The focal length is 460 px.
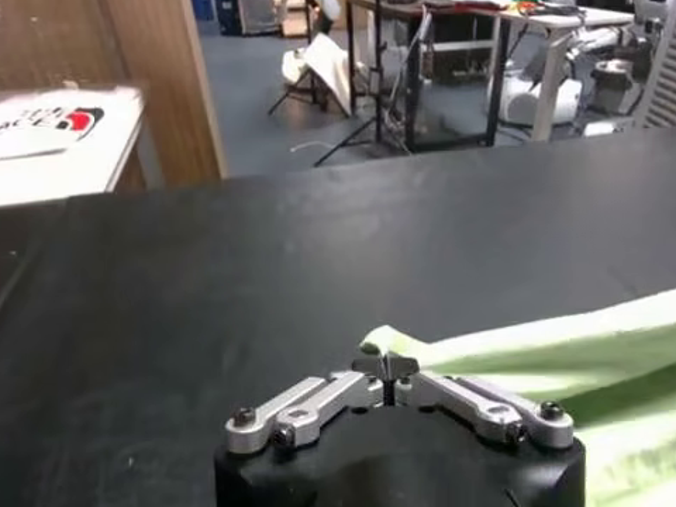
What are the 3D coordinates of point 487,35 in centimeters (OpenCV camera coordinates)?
(126.8, -183.2, 381.2)

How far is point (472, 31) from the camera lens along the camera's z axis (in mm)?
3770

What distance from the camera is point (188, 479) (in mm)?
265

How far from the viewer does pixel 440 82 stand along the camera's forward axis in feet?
12.539

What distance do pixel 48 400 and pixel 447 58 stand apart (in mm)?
4098

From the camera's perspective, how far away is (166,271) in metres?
0.434

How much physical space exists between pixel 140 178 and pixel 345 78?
2.525m

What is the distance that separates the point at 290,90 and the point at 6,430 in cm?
349.8

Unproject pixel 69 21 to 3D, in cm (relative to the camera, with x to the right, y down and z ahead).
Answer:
(-64.6, -55.9, 114.7)

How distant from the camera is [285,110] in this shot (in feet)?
11.110

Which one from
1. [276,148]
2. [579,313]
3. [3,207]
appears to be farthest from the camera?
[276,148]

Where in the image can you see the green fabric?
(618, 345)

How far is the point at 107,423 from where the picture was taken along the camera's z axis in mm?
300

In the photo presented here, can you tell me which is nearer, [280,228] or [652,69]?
[280,228]

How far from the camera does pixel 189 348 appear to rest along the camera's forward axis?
35.1cm

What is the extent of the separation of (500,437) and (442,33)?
163.19 inches

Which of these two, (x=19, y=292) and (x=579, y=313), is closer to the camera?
(x=579, y=313)

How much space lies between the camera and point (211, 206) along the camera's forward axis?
1.748 ft
